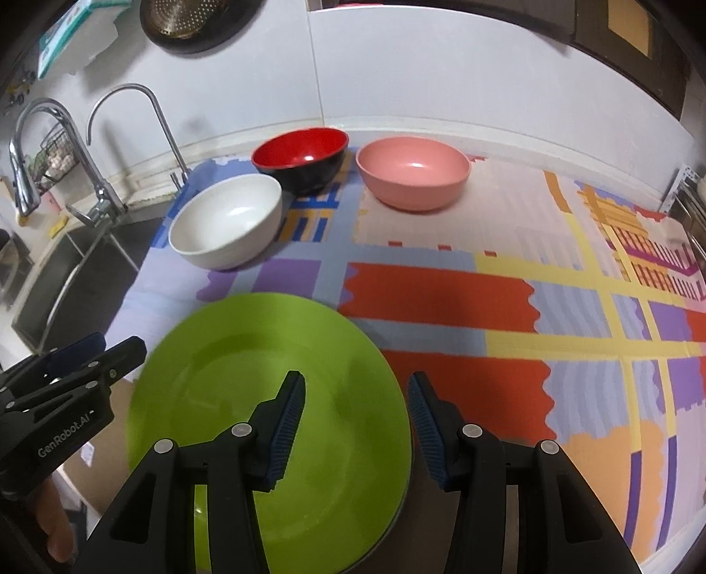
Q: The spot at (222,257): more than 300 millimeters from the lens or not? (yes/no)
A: no
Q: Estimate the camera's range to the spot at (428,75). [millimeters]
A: About 285 millimeters.
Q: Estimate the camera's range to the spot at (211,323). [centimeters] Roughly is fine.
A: 20 centimeters.
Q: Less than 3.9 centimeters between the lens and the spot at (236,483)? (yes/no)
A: no
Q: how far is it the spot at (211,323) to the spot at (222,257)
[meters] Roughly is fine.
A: It's about 0.06 meters.
